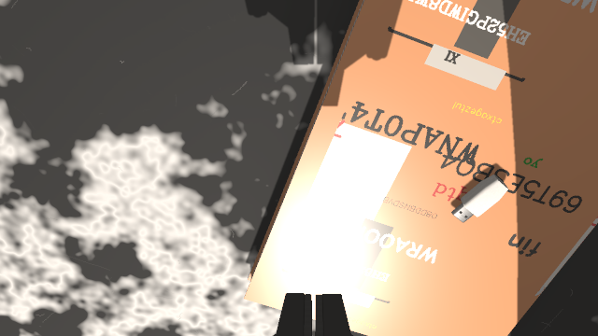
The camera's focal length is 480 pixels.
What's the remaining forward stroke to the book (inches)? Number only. 3
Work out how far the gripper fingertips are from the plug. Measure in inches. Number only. 4
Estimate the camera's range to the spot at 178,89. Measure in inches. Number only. 9
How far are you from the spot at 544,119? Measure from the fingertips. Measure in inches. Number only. 5
